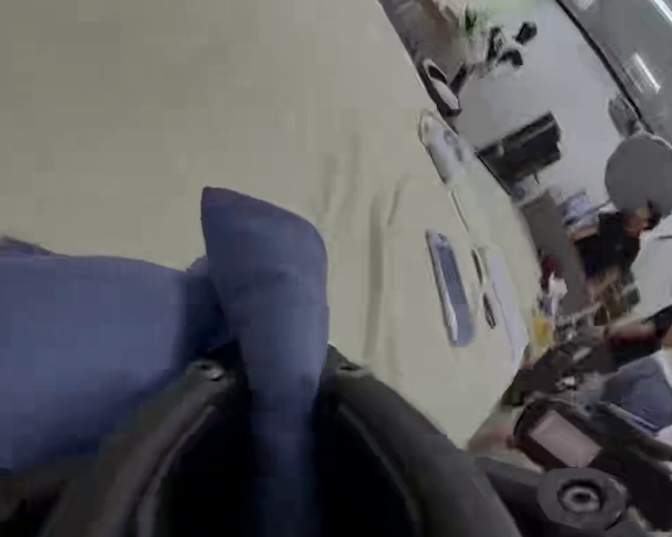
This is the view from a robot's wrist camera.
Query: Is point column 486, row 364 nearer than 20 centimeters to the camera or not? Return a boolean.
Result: false
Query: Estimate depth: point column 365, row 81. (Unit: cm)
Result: 47.5 centimeters
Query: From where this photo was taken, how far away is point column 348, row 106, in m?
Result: 0.397 meters
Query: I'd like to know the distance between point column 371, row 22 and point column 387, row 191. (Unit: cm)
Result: 47.1 centimeters
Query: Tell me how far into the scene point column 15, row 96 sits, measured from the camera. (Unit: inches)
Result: 4.5 inches
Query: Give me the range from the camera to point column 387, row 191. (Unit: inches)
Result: 16.0 inches
